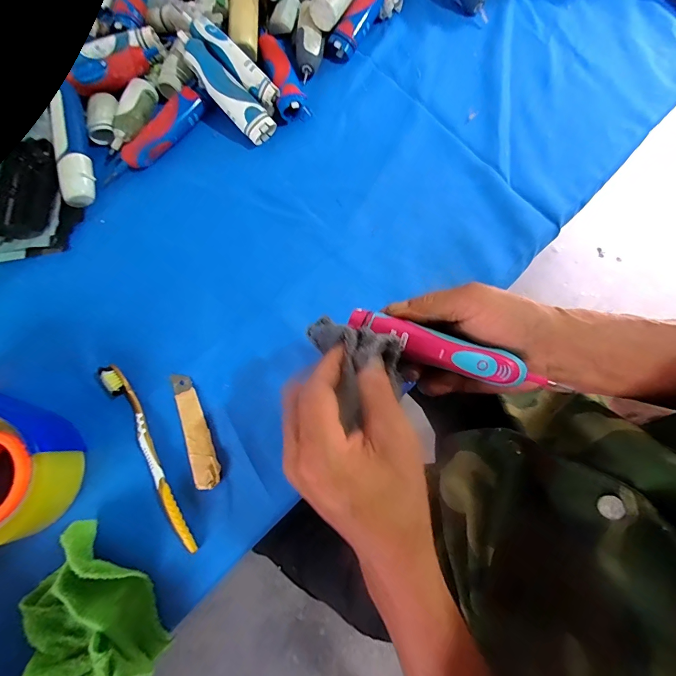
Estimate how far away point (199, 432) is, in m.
0.337
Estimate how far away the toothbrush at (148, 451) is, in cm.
33.2
